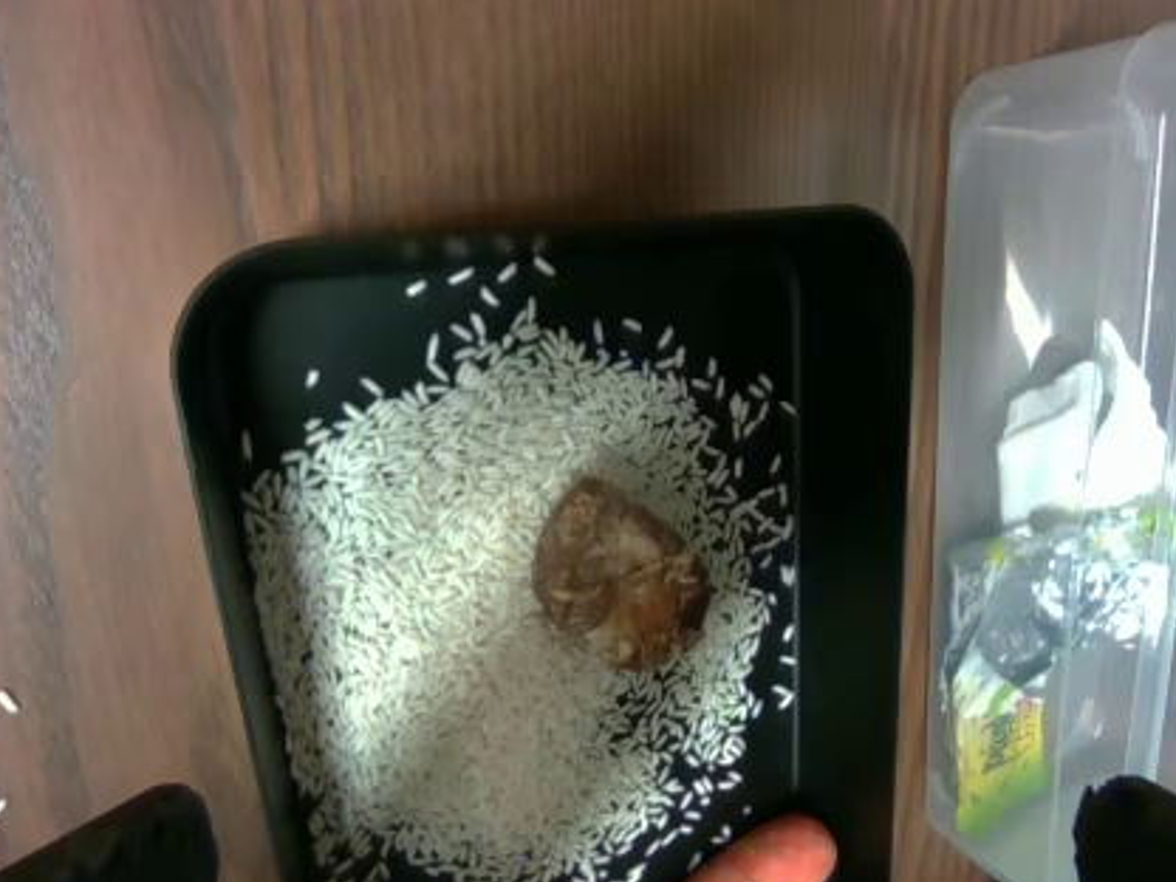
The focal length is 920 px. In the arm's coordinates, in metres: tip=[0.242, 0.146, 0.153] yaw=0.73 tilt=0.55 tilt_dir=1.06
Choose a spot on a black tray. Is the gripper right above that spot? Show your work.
Black tray: pixel (775, 289)
Where the gripper would land: (321, 484)
Error right in the image ~ 0.135 m
Error up in the image ~ 0.044 m
Image right, in the arm's axes = (cos(yaw), sin(yaw)) = (cos(0.73), sin(0.73)) = (0.745, 0.667)
Image up, in the arm's axes = (-sin(yaw), cos(yaw)) = (-0.667, 0.745)
Move = error right * image right + error up * image up = 0.135 * (0.745, 0.667) + 0.044 * (-0.667, 0.745) = (0.071, 0.123) m
New position = tip + move = (0.242, 0.146) + (0.071, 0.123) = (0.313, 0.269) m
Length of the move = sqrt(0.071**2 + 0.123**2) = 0.142 m
Lined up (within 0.02 m)? 0.142 >= 0.02, so no
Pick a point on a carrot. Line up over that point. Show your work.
Carrot: pixel (775, 866)
Where the gripper would land: (321, 484)
Error right in the image ~ 0.134 m
Error up in the image ~ -0.148 m
Image right, in the arm's axes = (cos(yaw), sin(yaw)) = (cos(0.73), sin(0.73)) = (0.745, 0.667)
Image up, in the arm's axes = (-sin(yaw), cos(yaw)) = (-0.667, 0.745)
Move = error right * image right + error up * image up = 0.134 * (0.745, 0.667) + (-0.148) * (-0.667, 0.745) = (0.199, -0.021) m
New position = tip + move = (0.242, 0.146) + (0.199, -0.021) = (0.441, 0.125) m
Length of the move = sqrt(0.199**2 + (-0.021)**2) = 0.200 m
Already lined up (within 0.02 m)? 0.200 >= 0.02, so no
